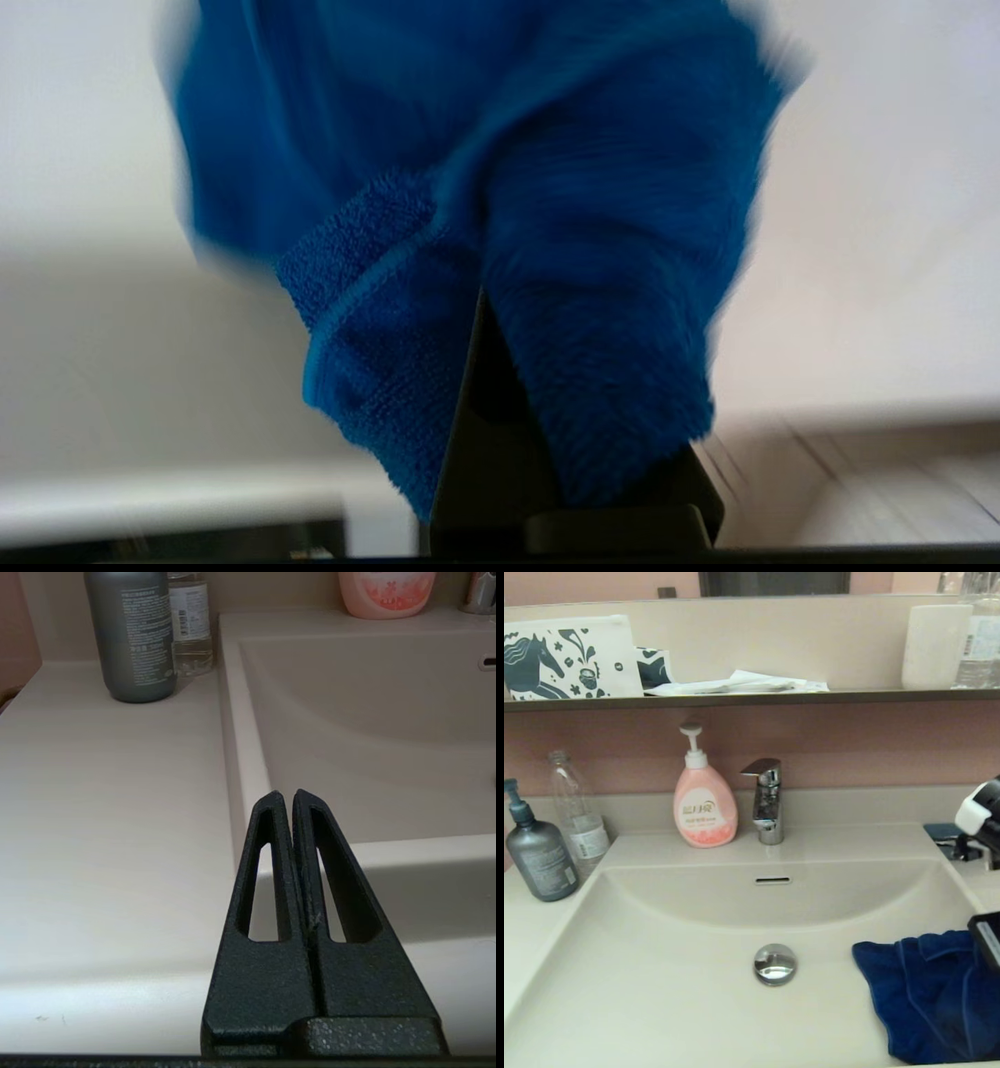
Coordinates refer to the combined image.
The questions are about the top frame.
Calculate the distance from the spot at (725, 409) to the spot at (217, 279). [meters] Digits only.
0.249
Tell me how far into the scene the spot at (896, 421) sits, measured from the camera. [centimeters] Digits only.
26.5
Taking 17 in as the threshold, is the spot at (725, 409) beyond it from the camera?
No.
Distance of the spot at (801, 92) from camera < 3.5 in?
No.
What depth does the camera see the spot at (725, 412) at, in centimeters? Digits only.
25.2
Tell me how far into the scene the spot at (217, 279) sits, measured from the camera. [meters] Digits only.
0.224
